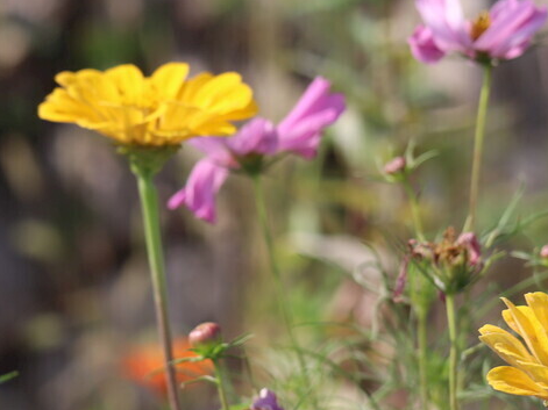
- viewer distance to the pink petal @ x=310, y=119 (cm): 58.1
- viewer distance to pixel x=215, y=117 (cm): 52.2
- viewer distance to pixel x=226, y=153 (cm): 59.5
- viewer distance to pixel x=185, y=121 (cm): 52.4
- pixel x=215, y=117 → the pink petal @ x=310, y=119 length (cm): 6.6
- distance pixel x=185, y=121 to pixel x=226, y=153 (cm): 7.1
